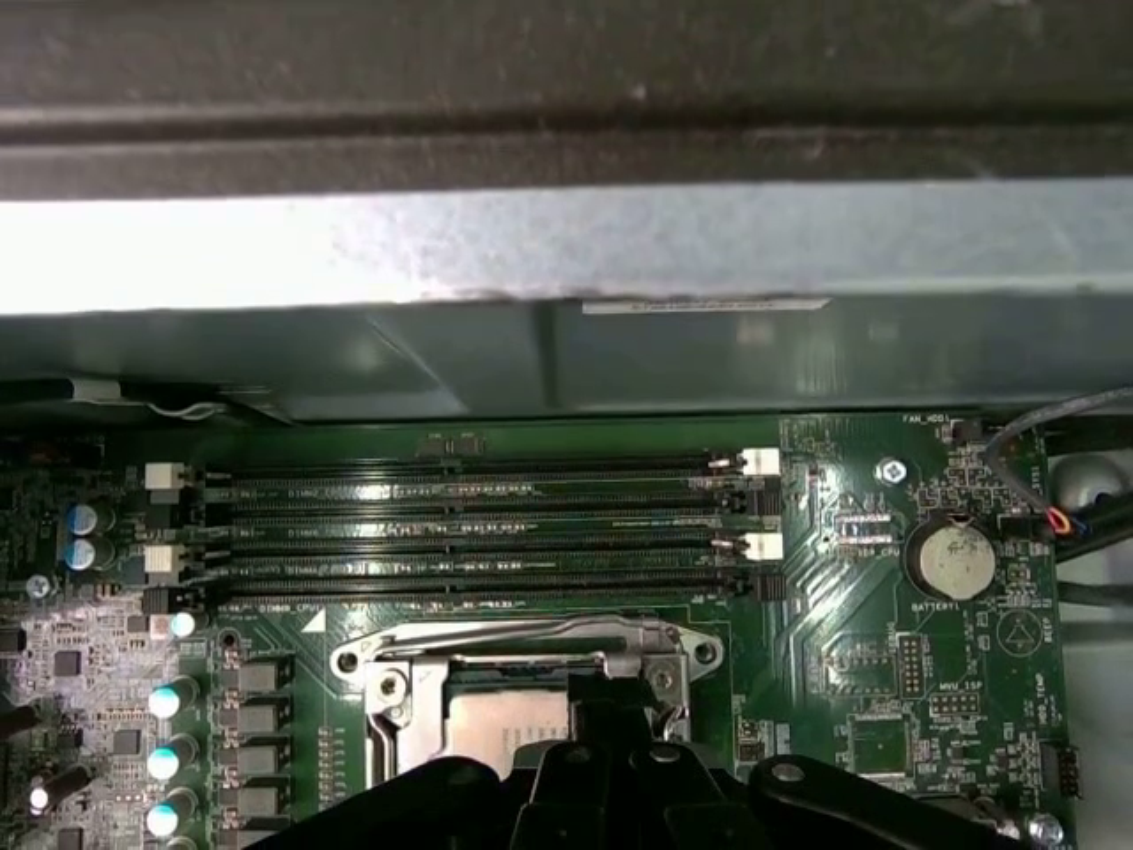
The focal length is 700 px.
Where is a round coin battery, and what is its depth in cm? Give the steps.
Position in the image: (956, 558)
Edges: (903, 548), (995, 564)
Span in pixels = √((995 - 903)² + (564 - 548)²) = 93 px
Real span ≈ 2.3 cm
Depth = focal length · real span / span in pixels = 700 · 2.3 / 93 = 17.3 cm
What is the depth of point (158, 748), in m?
0.17
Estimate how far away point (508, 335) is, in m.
0.09
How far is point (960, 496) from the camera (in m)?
0.19
